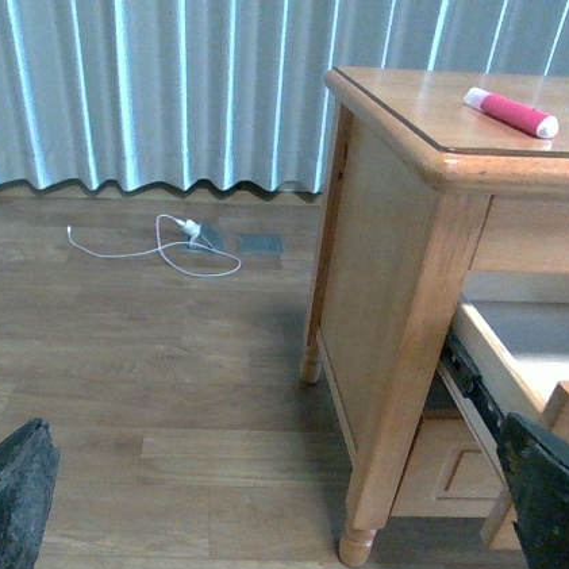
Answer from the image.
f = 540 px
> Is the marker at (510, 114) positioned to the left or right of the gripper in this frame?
right
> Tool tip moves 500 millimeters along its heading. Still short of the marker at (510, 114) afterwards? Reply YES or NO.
NO
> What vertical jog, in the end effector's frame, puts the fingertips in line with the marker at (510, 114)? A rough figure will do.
up 7 millimeters
